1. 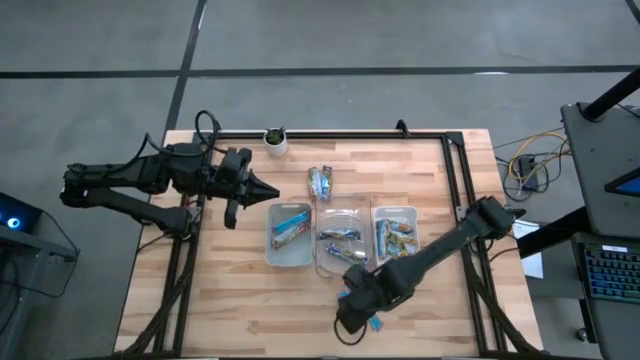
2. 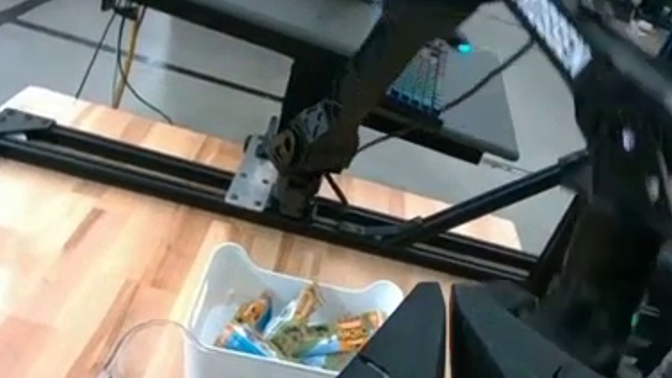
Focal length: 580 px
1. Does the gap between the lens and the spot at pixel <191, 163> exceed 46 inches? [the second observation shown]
No.
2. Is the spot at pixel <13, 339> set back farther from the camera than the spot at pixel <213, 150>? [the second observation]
No.
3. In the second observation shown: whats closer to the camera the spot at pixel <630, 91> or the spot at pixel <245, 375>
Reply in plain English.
Weighing the spot at pixel <630, 91> against the spot at pixel <245, 375> for camera distance, the nearer is the spot at pixel <630, 91>.
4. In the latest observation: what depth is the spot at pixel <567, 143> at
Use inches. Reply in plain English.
The picture puts the spot at pixel <567, 143> at a depth of 133.7 inches.
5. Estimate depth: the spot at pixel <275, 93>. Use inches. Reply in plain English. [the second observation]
The distance between the lens and the spot at pixel <275, 93> is 120.4 inches.
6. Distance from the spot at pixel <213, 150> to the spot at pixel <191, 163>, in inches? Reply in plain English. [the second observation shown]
In the real scene, the spot at pixel <191, 163> and the spot at pixel <213, 150> are separated by 2.7 inches, point to point.
